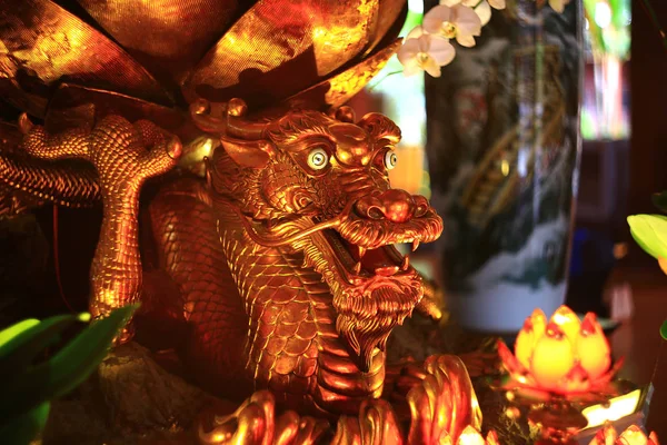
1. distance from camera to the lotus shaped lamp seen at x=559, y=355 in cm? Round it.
116
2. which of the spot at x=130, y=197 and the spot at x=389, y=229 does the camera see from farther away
spot at x=130, y=197
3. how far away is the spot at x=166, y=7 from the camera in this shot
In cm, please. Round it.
99
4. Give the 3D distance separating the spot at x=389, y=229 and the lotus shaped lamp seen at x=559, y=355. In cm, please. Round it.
34
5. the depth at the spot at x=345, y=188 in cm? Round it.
96
